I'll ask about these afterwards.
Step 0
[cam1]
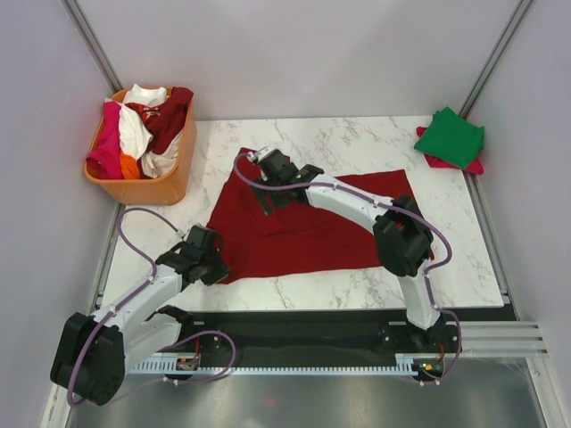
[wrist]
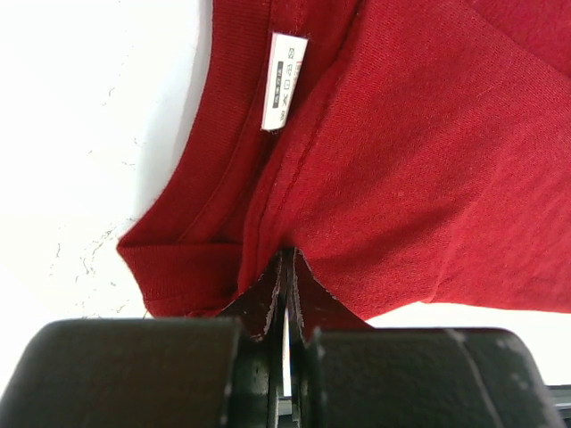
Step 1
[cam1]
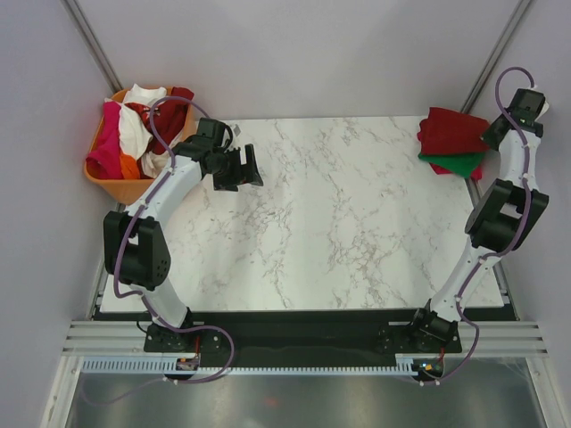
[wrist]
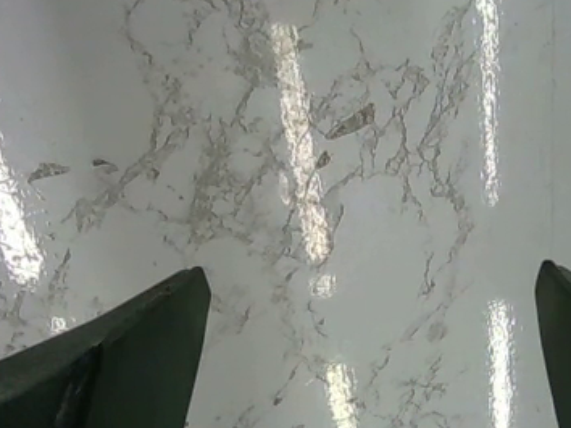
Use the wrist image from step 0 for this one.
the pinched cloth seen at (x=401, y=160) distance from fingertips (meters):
0.062
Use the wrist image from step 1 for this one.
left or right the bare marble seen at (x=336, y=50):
left
